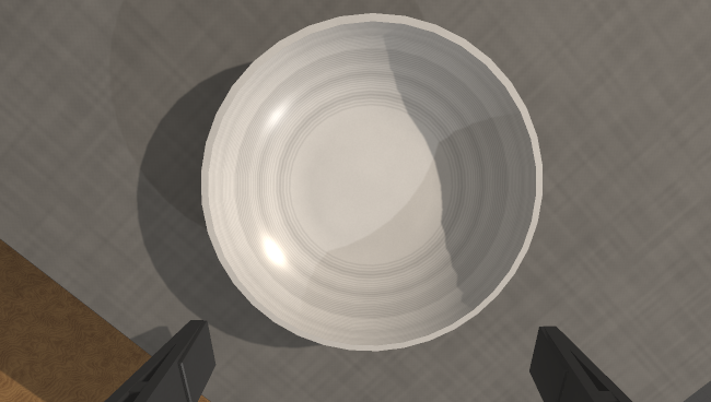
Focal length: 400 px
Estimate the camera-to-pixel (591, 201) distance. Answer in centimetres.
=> The depth of pixel (591, 201) is 20.9cm.
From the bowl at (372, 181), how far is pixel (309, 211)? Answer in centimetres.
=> A string stretched from the bowl at (372, 181) to pixel (309, 211) would measure 3.6cm.
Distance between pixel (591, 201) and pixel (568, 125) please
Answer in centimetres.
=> The real-world distance between pixel (591, 201) and pixel (568, 125) is approximately 4.4cm.
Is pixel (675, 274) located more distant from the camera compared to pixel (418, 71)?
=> Yes.
